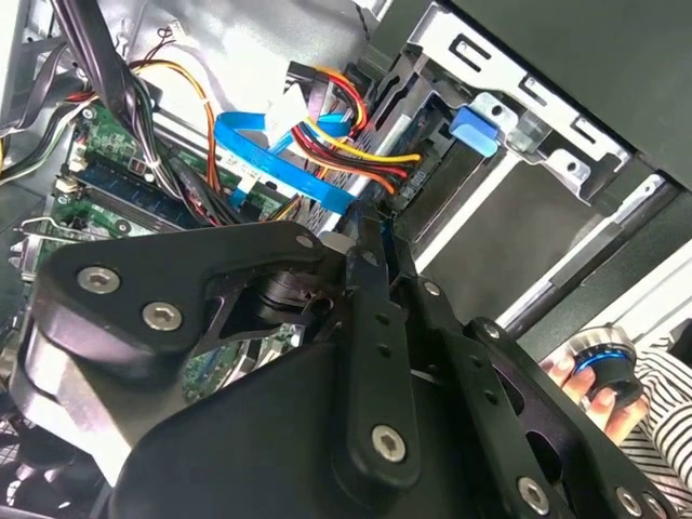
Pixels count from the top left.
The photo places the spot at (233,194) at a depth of 26.3cm.
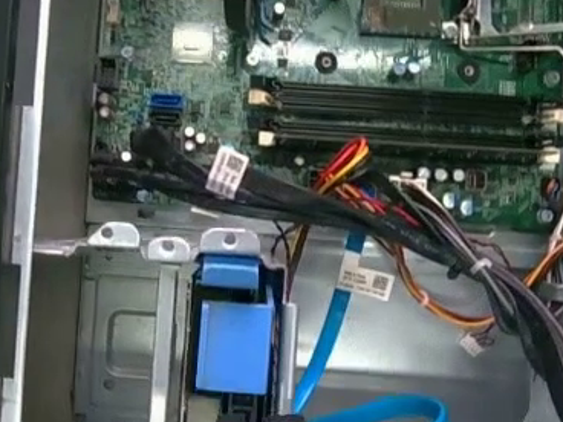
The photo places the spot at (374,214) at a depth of 26.4cm.
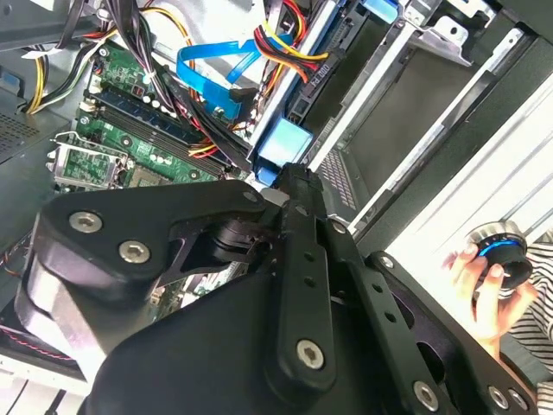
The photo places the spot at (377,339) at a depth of 7.6cm.
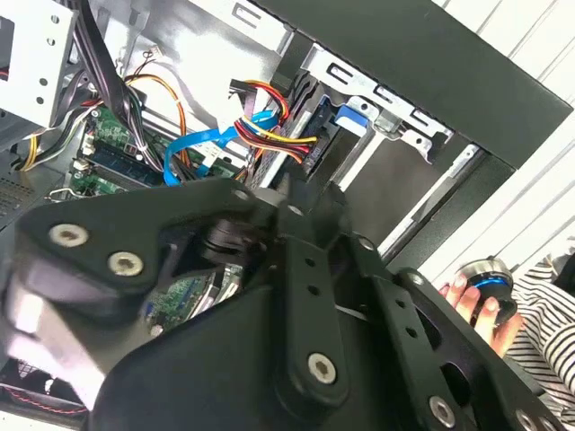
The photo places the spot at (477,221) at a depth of 40.9cm.
